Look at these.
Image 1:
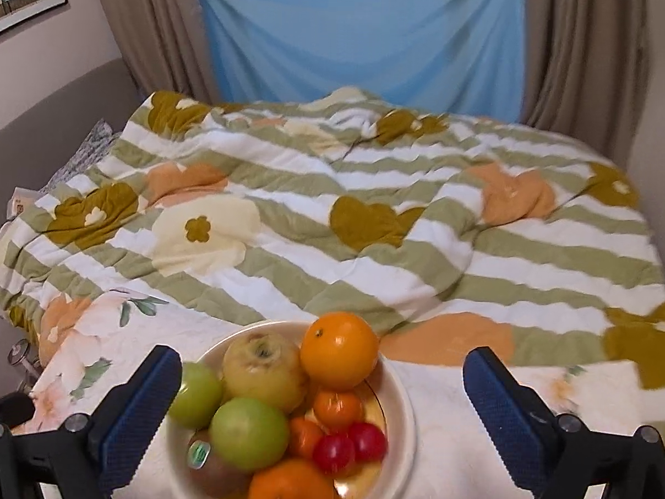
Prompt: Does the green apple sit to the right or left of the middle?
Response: left

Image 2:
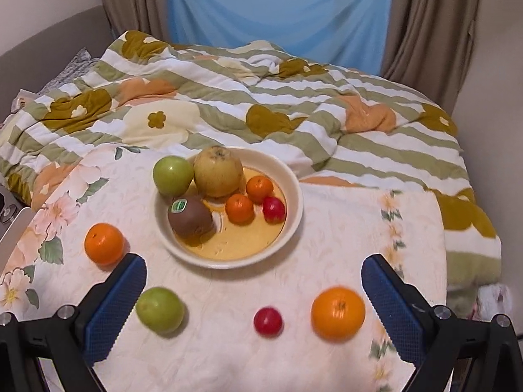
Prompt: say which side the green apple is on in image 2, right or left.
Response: left

